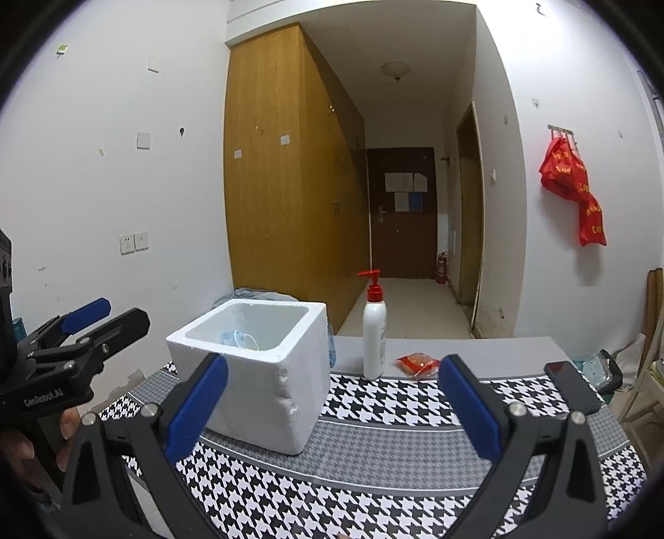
- If I'm looking through this camera, how far away is the counter at column 415, row 448 (meters)?
= 0.28
- What's the camera's distance to the surface at column 513, row 302 (meters)?
= 1.22
- What's the range from the camera to the surface at column 311, row 189 (meters)?
= 1.58
- Taking the surface at column 466, row 167 as the reference, how far behind it is the surface at column 412, row 232 in depth (meters)?
= 1.43
- Measure how much further back the surface at column 416, row 111 is relative to the surface at column 296, row 251. Answer in meters.
= 1.45
